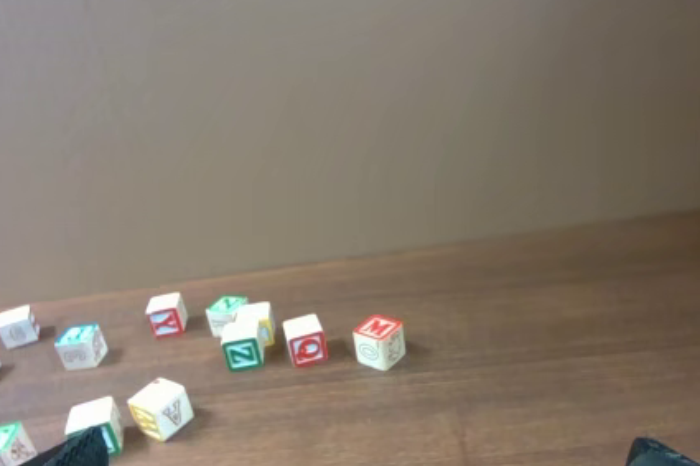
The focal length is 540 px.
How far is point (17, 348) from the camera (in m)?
0.55
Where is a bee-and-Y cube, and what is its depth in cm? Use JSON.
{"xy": [2, 447], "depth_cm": 36.0}
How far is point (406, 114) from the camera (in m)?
0.58
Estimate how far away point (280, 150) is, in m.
0.59
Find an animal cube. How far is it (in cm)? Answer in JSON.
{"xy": [160, 405], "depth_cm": 38.1}
